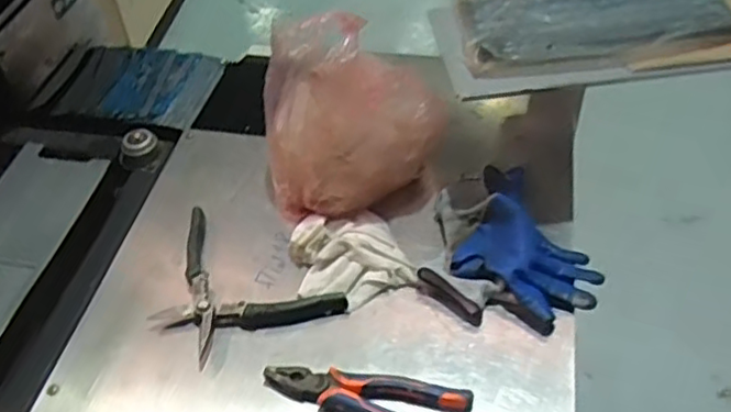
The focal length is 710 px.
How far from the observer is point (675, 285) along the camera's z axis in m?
1.894

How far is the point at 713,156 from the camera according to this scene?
5.795 feet

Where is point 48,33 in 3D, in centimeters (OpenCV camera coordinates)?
(-45.5, -24.8, 100.7)

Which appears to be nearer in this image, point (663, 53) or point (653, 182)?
point (663, 53)

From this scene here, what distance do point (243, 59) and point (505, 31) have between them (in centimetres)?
43.7

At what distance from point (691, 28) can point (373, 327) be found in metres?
0.443

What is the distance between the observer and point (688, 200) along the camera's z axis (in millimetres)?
1827

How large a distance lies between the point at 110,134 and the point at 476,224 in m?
0.516

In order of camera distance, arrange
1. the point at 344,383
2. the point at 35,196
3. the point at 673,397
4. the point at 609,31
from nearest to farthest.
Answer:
the point at 344,383
the point at 609,31
the point at 35,196
the point at 673,397

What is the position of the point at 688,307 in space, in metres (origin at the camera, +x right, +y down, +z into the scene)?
(0.841, 0.264, 1.903)

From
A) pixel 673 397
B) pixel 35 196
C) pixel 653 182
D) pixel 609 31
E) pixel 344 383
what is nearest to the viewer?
pixel 344 383

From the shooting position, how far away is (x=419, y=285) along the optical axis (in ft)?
2.473

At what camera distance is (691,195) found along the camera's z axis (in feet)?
5.962

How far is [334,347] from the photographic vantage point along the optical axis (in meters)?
0.709

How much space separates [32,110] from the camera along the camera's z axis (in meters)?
0.984

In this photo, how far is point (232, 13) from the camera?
248.4 cm

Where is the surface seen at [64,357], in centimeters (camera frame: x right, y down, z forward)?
(-30.0, 15.1, 70.2)

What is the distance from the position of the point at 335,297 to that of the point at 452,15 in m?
0.358

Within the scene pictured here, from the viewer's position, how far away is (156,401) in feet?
2.250

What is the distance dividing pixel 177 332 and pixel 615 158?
1.346 m

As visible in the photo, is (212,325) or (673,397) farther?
(673,397)

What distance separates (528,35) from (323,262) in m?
0.325

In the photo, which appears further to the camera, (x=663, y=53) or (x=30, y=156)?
(x=30, y=156)
